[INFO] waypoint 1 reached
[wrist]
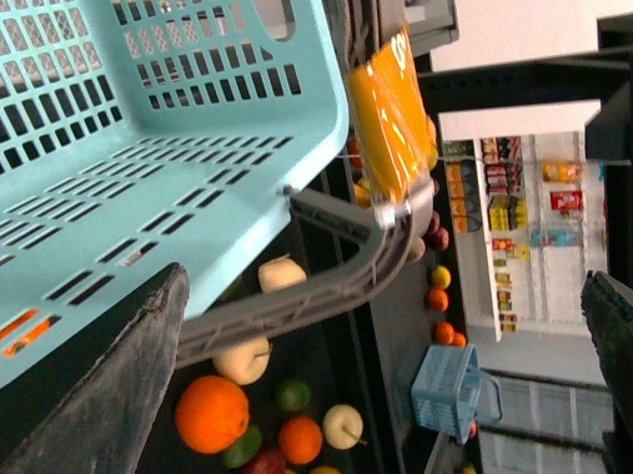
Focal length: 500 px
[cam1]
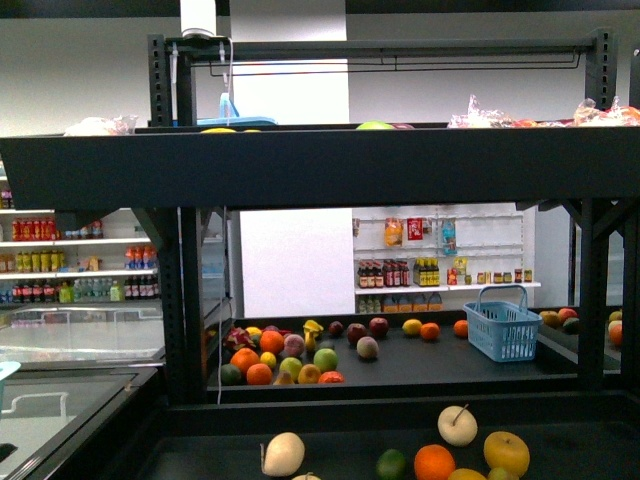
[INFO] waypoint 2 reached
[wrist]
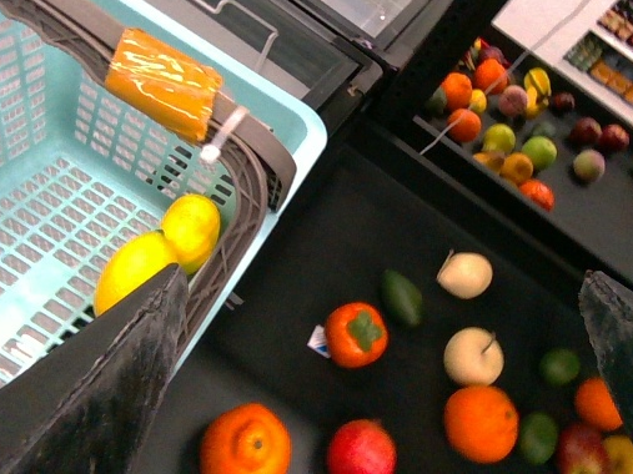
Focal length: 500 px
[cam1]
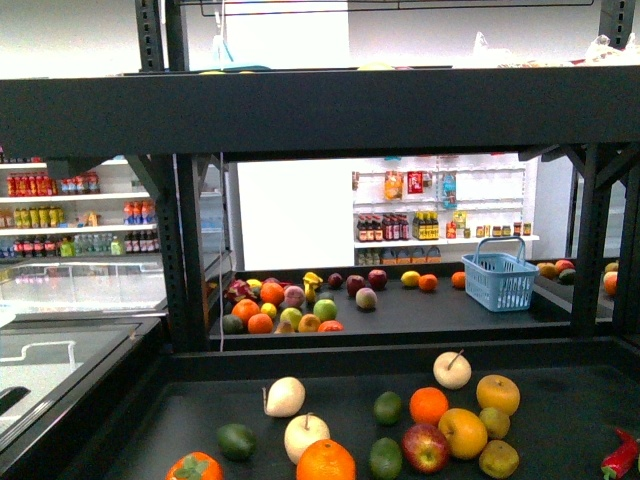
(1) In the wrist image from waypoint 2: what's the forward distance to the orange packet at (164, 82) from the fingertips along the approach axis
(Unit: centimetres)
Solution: 12.5
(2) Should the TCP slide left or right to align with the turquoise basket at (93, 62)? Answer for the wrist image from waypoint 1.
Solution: left
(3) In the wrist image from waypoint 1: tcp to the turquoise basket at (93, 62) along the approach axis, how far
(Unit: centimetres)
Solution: 31.5
